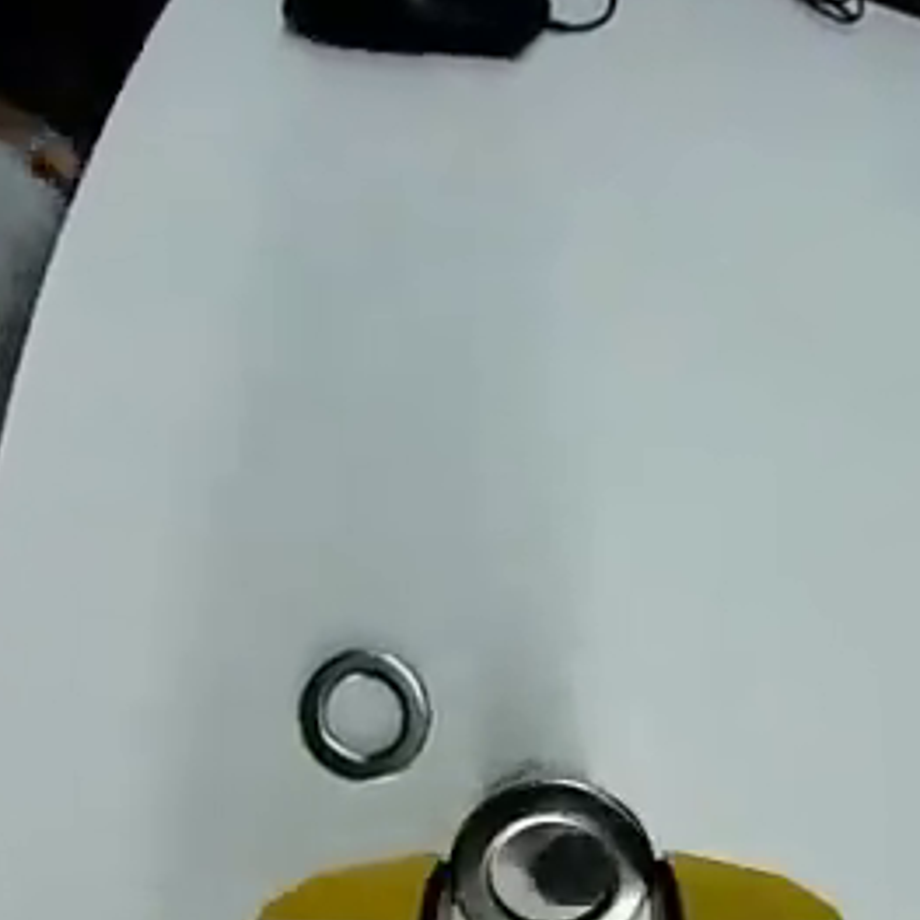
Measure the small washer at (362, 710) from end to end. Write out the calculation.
Actual span ≈ 3.6 cm
Edges: (343, 651), (384, 774)
Apparent span = √((384 - 343)² + (774 - 651)²) = 130 px
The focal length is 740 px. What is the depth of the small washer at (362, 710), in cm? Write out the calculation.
Distance = focal length × actual span / apparent span = 740 × 3.6 / 130 = 20.5 cm
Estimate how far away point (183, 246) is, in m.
0.23
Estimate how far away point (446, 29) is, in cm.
24.6
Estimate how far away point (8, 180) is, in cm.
20.5
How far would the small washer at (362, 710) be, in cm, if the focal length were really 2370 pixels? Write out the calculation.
Distance = focal length × actual span / apparent span = 2370 × 3.6 / 130 = 65.6 cm
